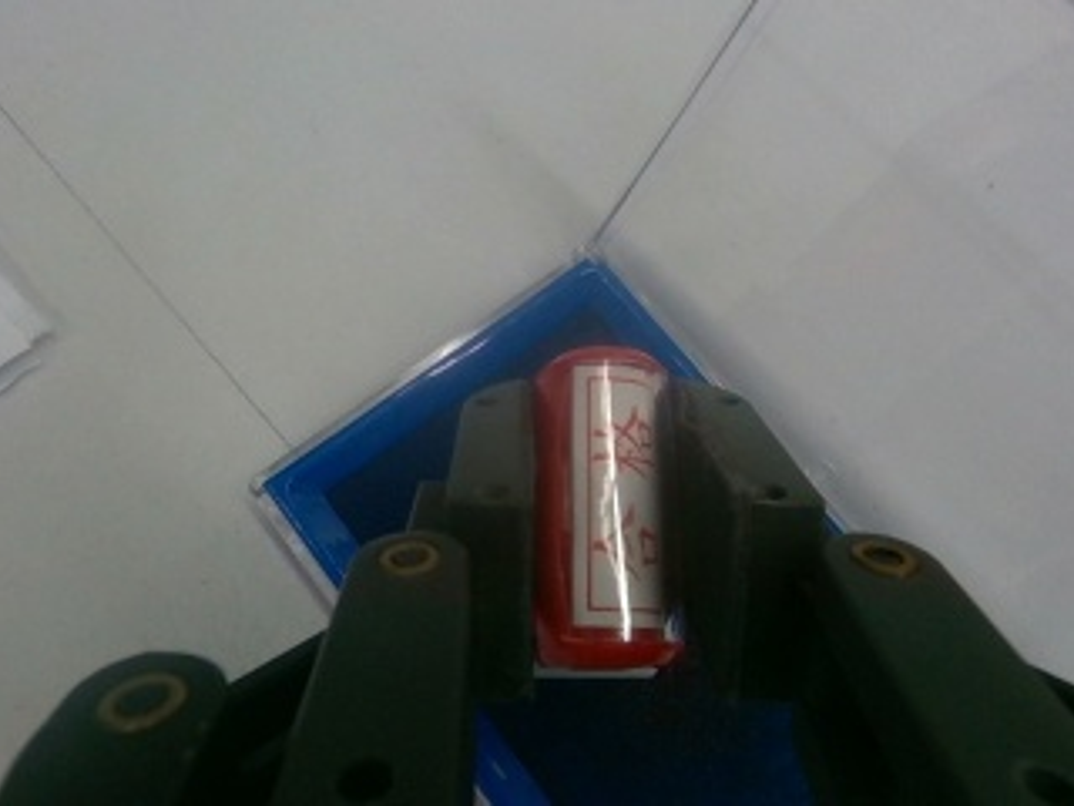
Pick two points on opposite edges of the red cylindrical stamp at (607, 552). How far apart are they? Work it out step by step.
Actual size ≈ 3.9 cm
Edges: (604, 347), (609, 666)
Apparent size = √((609 - 604)² + (666 - 347)²) = 319 px
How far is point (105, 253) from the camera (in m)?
0.165
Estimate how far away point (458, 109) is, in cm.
18.6
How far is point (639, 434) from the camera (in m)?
0.090
